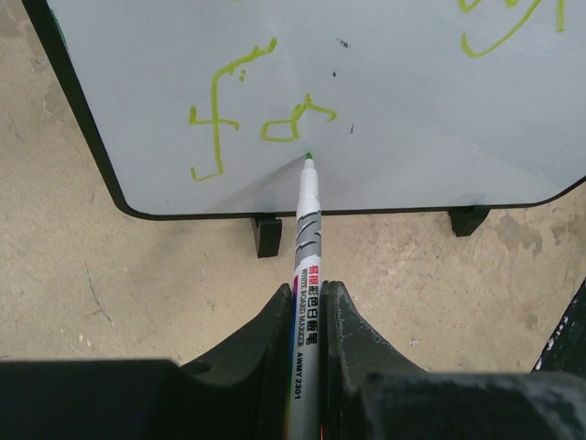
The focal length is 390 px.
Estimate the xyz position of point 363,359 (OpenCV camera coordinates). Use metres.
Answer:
(0.014, 0.027, 0.076)

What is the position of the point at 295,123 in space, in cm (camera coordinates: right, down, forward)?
(0.1, -4.1, 16.7)

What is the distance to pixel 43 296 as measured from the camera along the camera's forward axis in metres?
0.23

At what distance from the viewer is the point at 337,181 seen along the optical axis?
0.707 feet

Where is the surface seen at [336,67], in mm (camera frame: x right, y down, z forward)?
(16, -55, 142)

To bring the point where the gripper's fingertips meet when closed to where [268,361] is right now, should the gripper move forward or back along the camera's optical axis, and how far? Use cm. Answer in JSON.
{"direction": "back", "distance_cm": 7.3}

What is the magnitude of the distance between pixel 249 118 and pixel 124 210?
9.6 cm

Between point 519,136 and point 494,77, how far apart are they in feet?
0.18

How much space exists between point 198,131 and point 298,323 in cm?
9.6

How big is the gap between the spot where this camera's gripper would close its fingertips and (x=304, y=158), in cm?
7.1

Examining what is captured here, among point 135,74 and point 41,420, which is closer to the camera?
point 41,420

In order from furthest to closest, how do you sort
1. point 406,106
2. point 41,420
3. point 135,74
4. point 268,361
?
point 406,106 > point 135,74 > point 268,361 > point 41,420

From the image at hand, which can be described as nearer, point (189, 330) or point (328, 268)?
point (189, 330)

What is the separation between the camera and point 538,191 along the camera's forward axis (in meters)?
0.26

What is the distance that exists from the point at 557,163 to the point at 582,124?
0.130ft

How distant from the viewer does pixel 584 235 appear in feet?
1.05

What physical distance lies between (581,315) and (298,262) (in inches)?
11.83

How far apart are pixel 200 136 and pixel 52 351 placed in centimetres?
15.4

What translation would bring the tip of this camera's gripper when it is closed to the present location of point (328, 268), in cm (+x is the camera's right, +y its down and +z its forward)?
(1.6, 0.7, 11.9)

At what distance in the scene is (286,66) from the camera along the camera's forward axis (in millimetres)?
139

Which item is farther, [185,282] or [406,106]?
[185,282]

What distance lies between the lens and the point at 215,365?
2.86 inches

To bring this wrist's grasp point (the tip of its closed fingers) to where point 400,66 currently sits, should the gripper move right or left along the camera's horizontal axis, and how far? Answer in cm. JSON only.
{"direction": "right", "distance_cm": 3.2}

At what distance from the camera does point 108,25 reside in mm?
120

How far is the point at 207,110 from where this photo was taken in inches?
6.13

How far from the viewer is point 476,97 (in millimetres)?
163

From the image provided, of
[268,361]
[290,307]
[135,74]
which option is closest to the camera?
[268,361]
